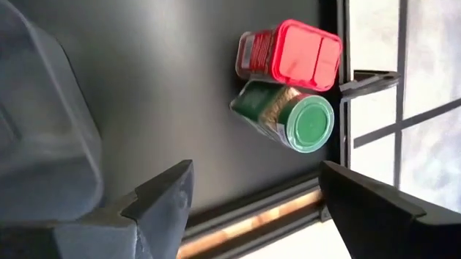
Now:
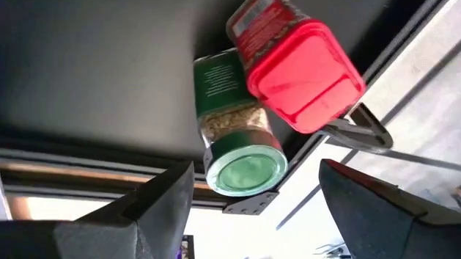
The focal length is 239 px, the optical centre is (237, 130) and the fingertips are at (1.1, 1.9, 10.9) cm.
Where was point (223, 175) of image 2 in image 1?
[298, 135]
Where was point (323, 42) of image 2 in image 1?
[297, 28]
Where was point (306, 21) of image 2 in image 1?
[280, 25]
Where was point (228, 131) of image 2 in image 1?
[281, 110]
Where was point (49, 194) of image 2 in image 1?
out of view
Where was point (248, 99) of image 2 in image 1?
[279, 89]
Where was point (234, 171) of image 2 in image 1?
[302, 128]
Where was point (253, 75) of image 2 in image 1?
[273, 70]
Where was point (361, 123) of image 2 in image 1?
[367, 77]
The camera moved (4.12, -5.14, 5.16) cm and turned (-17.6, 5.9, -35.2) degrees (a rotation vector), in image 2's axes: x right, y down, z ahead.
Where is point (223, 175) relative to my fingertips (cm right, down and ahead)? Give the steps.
Same point in image 1: (298, 135)
Lens distortion: small
Corrected for the turn = (298, 135) rotated by (17.6, -5.9, 35.2) degrees = (283, 93)
Shift in y = 93 − 175 = -82 px
Pixels from centre = 93 − 130 = -37 px
Depth = (focal length × move down − pixels from centre × move ahead) / shift = (239 × (-5.14) − (-37) × 5.16) / (-82) = (-1228.46 − (-190.92)) / (-82) = -1037.54 / (-82) = 12.7 cm
Right of the camera = (x − centre x) × depth / focal length = (223 − 237) × 12.7 / 239 = -0.7 cm
Down from the camera = (y − centre y) × depth / focal length = (175 − 130) × 12.7 / 239 = 2.4 cm
Offset = (right, down, depth) − fingertips = (-0.7, 2.4, 12.7) − (1.1, 1.9, 10.9) = (-1.8, 0.5, 1.8) cm
Between the fingers? maybe
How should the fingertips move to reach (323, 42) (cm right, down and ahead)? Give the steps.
Same point in image 1: (297, 28)
Lens distortion: small
Corrected for the turn = (297, 28) rotated by (17.6, -5.9, 35.2) degrees = (358, -6)
Shift in y = -6 − 42 = -48 px
Pixels from centre = -6 − 130 = -136 px
Depth = (focal length × move down − pixels from centre × move ahead) / shift = (239 × (-5.14) − (-136) × 5.16) / (-48) = (-1228.46 − (-701.76)) / (-48) = -526.7 / (-48) = 11.0 cm
Right of the camera = (x − centre x) × depth / focal length = (323 − 237) × 11.0 / 239 = 4.0 cm
Down from the camera = (y − centre y) × depth / focal length = (42 − 130) × 11.0 / 239 = -4.1 cm
Offset = (right, down, depth) − fingertips = (4.0, -4.1, 11.0) − (1.1, 1.9, 10.9) = (2.9, -6.0, 0.1) cm
Between the fingers? no
